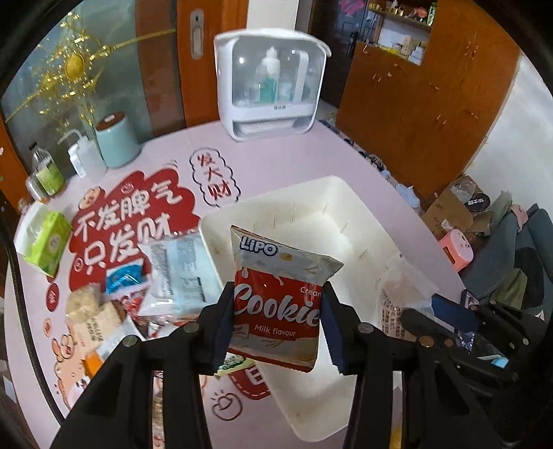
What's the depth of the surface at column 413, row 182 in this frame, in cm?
152.9
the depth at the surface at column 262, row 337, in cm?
10.1
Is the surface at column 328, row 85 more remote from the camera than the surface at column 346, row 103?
Yes.
